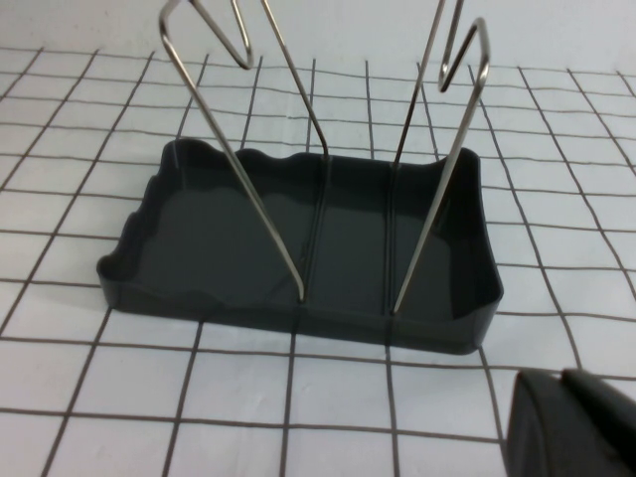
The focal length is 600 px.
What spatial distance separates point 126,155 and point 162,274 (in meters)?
0.126

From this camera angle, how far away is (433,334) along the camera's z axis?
0.304m

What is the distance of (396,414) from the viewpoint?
0.286 m

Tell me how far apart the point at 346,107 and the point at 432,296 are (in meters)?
0.216

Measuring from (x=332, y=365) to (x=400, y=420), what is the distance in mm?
44

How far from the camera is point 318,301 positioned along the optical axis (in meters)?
0.339

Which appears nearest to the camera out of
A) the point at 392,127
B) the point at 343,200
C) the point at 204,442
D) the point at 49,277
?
the point at 204,442

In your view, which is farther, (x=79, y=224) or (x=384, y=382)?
(x=79, y=224)

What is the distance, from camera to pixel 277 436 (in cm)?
27.4

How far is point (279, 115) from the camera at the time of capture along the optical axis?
48.6 cm

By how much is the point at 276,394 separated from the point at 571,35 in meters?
0.444

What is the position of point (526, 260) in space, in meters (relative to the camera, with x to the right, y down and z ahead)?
(0.129, 0.006, 0.371)

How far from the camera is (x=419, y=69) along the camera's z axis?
0.548 m

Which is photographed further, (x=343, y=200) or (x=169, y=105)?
(x=169, y=105)

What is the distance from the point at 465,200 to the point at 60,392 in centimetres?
25.9

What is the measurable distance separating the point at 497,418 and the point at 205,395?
0.457 feet

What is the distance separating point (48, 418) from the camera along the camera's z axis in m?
0.274

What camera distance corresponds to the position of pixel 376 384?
0.977 feet

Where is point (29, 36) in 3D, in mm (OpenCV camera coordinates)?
(-258, -194, 547)

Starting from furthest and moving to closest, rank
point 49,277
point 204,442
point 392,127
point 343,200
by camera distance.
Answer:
point 392,127, point 343,200, point 49,277, point 204,442

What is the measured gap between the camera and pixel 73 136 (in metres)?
0.445

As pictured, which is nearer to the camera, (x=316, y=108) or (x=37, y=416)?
(x=37, y=416)

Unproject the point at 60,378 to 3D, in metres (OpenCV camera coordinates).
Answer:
(-0.122, 0.060, 0.290)
